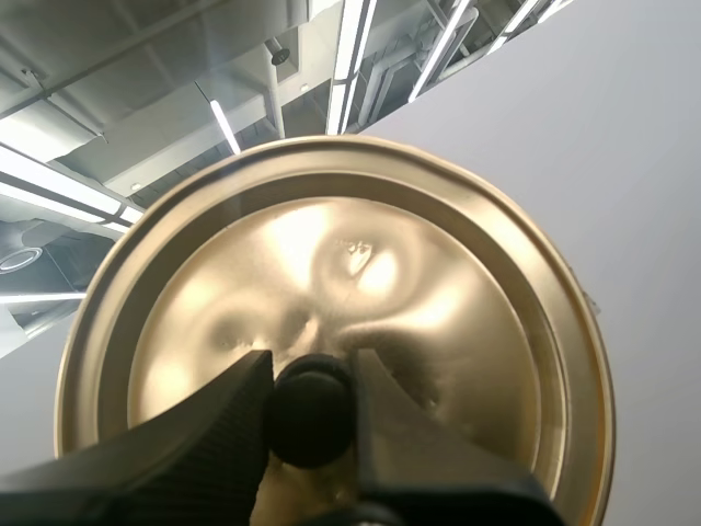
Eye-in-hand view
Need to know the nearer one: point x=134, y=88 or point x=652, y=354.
Point x=652, y=354
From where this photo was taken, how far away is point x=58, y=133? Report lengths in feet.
7.2 feet
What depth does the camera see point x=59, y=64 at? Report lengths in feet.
6.1 feet
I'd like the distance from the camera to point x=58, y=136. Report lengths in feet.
7.2 feet
